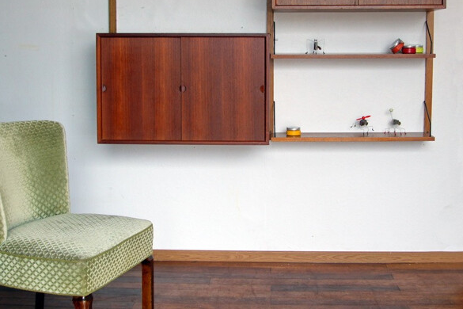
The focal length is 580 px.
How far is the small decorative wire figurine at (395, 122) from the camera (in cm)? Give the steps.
Edge pixels: (392, 108), (392, 135)
Real size ≈ 15.7 cm
Size in pixels = 135 - 108 = 27 px
Depth = focal length * real size / size in pixels = 580 * 15.7 / 27 = 337.3 cm
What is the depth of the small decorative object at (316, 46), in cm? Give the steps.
Edge pixels: (306, 50), (324, 50)
Real size ≈ 10.6 cm
Size in pixels = 324 - 306 = 18 px
Depth = focal length * real size / size in pixels = 580 * 10.6 / 18 = 341.6 cm
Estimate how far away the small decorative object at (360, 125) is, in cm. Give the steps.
Edge pixels: (366, 115), (366, 136)
Real size ≈ 12.5 cm
Size in pixels = 136 - 115 = 21 px
Depth = focal length * real size / size in pixels = 580 * 12.5 / 21 = 345.2 cm
